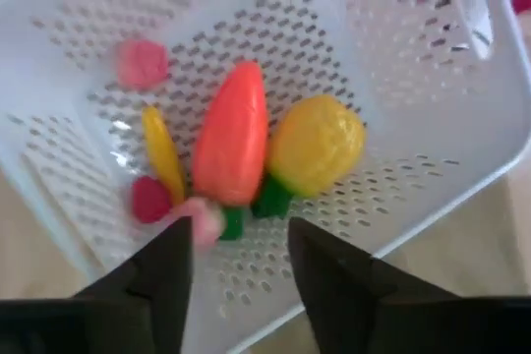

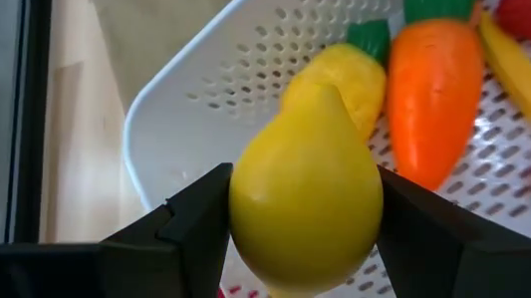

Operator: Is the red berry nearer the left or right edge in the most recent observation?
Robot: right
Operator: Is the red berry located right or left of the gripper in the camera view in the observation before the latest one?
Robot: left
